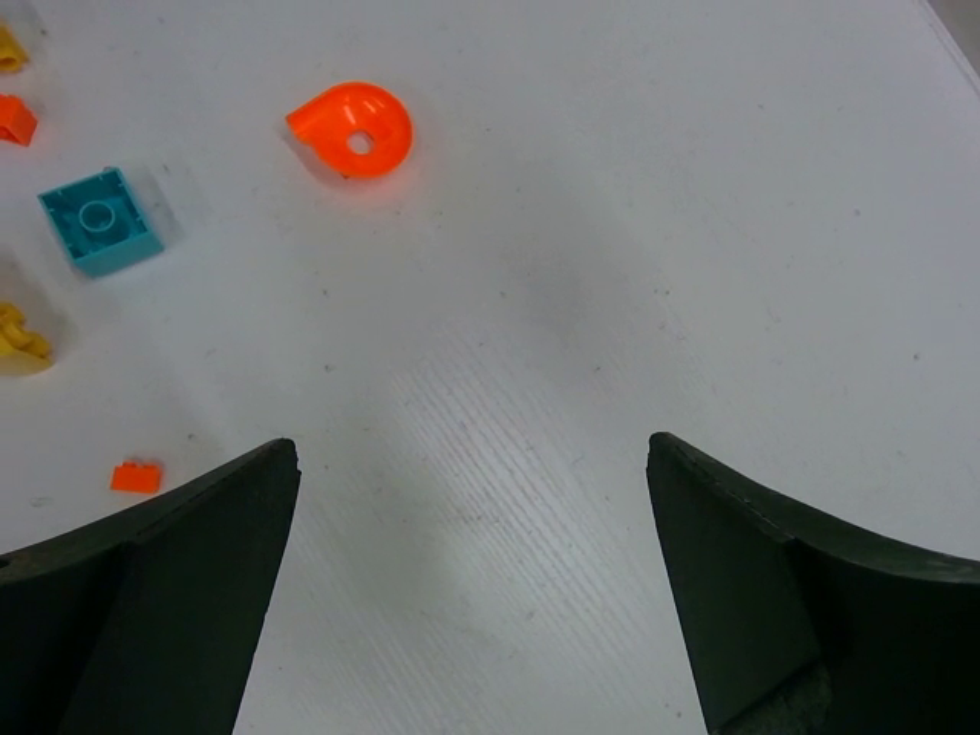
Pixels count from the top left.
**Question:** which way does the orange round lego @ (356, 126) need to move to get to the tiny orange block @ (130, 478)? left or right?
**Answer:** left

**Question:** In image coordinates, must the tiny orange block @ (130, 478) move up or down to reach the orange round lego @ (356, 126)?
**Answer:** up

